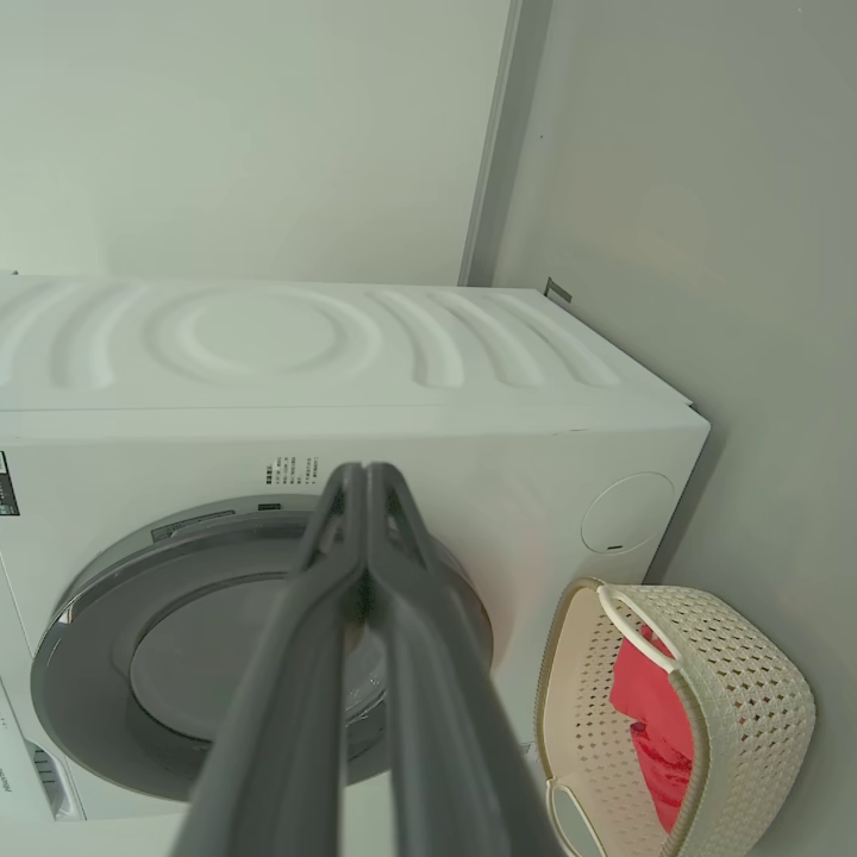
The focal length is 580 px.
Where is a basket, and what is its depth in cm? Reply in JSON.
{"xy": [744, 692], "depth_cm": 41.6}
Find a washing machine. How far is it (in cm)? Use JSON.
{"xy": [83, 450], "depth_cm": 47.4}
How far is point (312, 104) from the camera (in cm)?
84.3
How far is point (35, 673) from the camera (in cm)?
55.1
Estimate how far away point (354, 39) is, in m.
0.804
